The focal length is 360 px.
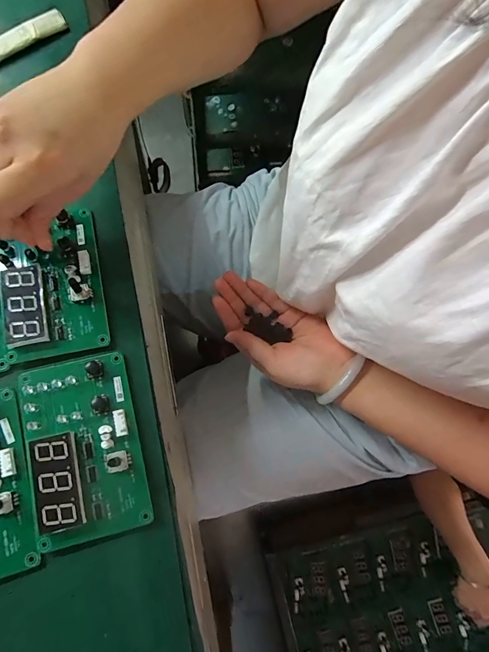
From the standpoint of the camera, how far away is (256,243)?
439 millimetres

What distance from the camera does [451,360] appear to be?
22.8cm

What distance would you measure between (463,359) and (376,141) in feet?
0.45

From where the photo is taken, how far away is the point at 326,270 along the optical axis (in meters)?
0.28

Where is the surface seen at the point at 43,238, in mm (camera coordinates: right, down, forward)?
(-148, -63, 256)

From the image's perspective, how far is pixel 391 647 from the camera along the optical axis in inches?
28.12

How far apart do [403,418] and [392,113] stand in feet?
0.78

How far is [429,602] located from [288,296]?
2.551ft

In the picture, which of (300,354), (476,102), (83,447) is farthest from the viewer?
(300,354)

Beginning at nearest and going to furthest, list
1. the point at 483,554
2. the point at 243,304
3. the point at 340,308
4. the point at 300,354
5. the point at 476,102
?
the point at 476,102 < the point at 340,308 < the point at 300,354 < the point at 243,304 < the point at 483,554

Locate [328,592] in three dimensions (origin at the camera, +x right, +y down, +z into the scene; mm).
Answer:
(169, 546, 732)

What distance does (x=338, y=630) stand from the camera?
0.72 meters

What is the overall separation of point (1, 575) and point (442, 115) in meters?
0.37

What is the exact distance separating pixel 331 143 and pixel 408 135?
45 mm

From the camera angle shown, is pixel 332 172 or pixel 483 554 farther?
pixel 483 554

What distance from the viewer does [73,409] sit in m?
0.24

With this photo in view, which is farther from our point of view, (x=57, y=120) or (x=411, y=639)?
(x=411, y=639)

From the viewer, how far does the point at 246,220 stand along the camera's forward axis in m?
0.46

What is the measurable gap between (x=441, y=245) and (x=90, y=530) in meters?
0.27

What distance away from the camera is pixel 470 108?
0.655ft

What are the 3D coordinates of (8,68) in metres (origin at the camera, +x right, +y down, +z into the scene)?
(-0.223, -0.241, 0.334)

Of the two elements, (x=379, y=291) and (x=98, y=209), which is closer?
(x=379, y=291)

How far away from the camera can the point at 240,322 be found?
0.38 meters
